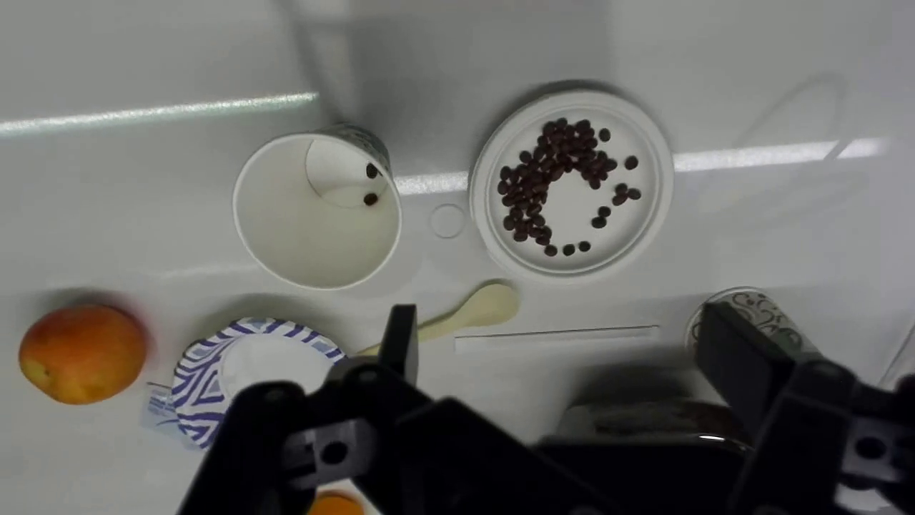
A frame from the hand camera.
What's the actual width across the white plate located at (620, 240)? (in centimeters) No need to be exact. 15 centimeters.
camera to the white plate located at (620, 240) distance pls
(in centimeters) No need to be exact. 41 centimeters.
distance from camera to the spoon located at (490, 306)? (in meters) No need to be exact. 0.43 meters.
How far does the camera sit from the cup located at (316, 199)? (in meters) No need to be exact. 0.38 meters.
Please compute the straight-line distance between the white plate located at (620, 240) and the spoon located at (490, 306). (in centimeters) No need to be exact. 12 centimeters.
